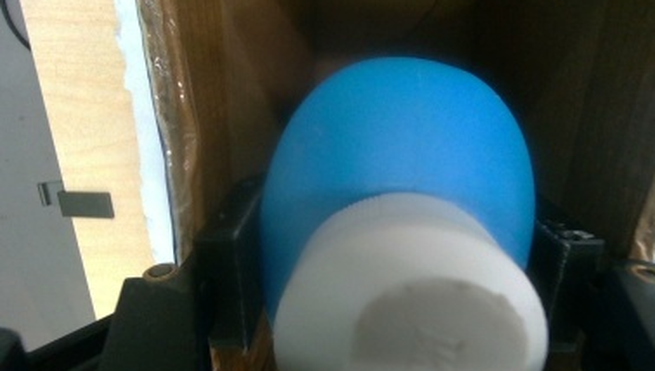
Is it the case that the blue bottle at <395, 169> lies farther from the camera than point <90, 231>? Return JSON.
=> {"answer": false}
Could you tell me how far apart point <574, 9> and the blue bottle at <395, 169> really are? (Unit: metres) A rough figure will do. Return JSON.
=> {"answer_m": 0.08}
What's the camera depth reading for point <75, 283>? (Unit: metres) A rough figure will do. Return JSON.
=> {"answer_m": 1.03}
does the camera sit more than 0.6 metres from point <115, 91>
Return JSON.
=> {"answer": false}
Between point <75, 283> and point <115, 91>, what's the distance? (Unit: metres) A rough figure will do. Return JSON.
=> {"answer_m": 1.00}
